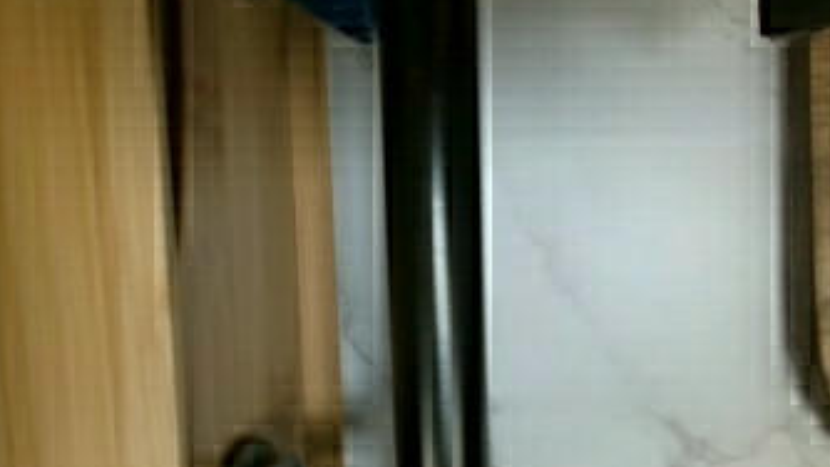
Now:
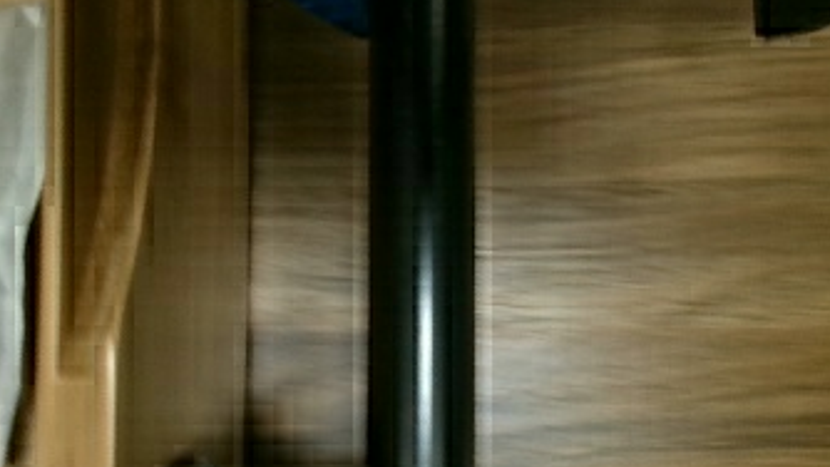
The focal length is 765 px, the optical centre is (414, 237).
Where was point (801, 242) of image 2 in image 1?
out of view
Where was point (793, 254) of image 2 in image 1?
out of view
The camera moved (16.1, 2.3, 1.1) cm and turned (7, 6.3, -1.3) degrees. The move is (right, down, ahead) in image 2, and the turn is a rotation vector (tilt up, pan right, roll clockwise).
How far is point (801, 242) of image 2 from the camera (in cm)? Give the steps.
Same point in image 1: out of view, so can't triangulate
Depth by eye ~ 21.7 cm
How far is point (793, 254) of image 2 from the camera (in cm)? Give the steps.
Same point in image 1: out of view, so can't triangulate
Depth by eye ~ 21.7 cm
